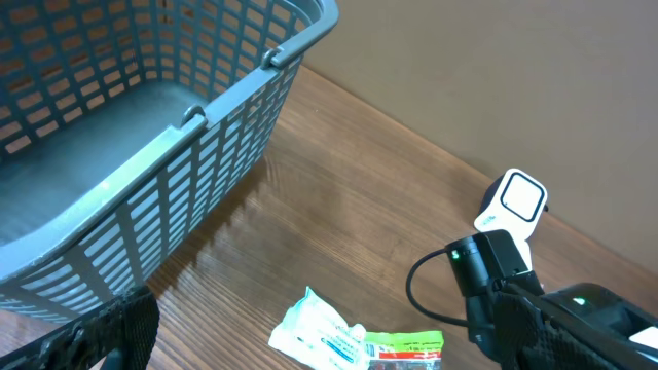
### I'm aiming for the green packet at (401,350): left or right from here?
right

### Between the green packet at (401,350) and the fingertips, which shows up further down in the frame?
the green packet at (401,350)

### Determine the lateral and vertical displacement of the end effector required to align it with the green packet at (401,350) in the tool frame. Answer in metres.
0.093 metres right; 0.306 metres down

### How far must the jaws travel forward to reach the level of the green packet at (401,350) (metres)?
0.218 metres

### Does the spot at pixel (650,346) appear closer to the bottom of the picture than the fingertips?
yes

